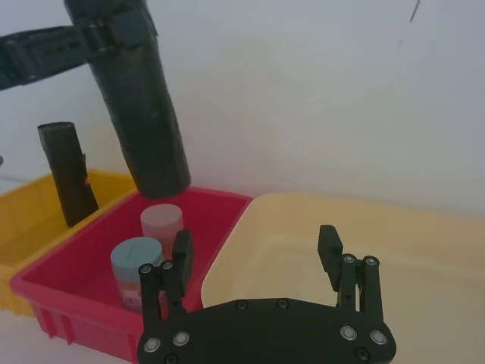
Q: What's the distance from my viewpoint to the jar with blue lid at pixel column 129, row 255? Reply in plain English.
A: The jar with blue lid at pixel column 129, row 255 has a depth from the camera of 29 centimetres.
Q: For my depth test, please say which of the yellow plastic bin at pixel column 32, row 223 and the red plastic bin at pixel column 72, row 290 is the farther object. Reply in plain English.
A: When the yellow plastic bin at pixel column 32, row 223 and the red plastic bin at pixel column 72, row 290 are compared by camera distance, the farther is the yellow plastic bin.
